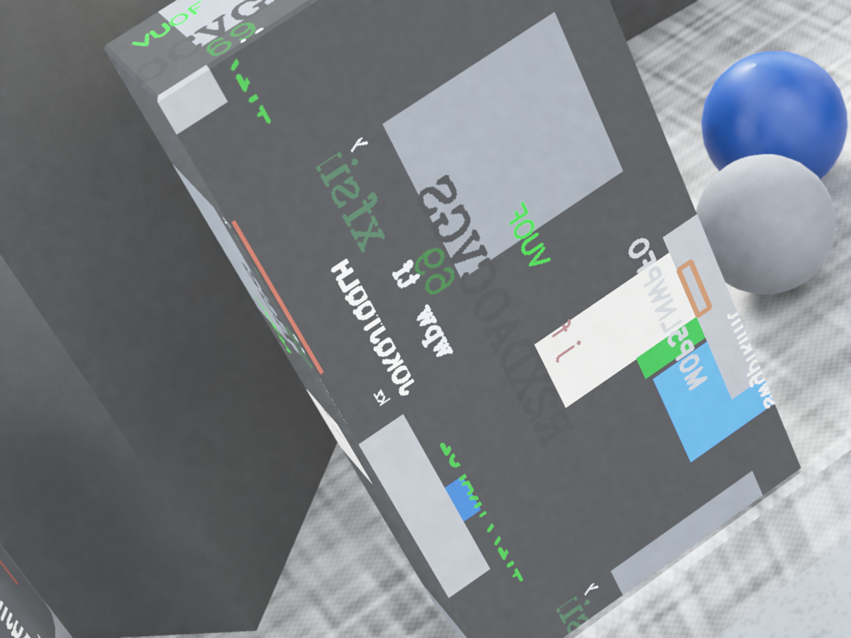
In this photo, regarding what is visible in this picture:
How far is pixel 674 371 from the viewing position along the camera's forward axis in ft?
1.54

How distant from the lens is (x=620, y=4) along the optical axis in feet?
2.28

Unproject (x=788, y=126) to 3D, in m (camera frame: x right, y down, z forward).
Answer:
(0.105, -0.056, 0.566)

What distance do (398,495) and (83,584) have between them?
0.14 meters

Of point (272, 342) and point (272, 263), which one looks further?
point (272, 342)

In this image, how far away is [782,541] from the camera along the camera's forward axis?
506mm

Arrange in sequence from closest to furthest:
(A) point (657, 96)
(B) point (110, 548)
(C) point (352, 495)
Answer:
1. (B) point (110, 548)
2. (C) point (352, 495)
3. (A) point (657, 96)

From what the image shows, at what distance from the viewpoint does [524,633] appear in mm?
484

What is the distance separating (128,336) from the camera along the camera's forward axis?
1.657ft

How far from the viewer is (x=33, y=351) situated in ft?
1.59

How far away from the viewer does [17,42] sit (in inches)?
18.86

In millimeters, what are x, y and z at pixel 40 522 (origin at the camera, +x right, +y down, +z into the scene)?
(-106, 56, 535)

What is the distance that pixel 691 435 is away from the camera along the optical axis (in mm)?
482

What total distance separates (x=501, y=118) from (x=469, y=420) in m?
0.07

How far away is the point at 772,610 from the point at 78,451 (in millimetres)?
1124

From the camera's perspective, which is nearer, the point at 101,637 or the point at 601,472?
the point at 601,472

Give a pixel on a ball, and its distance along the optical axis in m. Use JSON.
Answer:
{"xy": [775, 113], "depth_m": 0.566}

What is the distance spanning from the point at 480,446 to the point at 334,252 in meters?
0.07
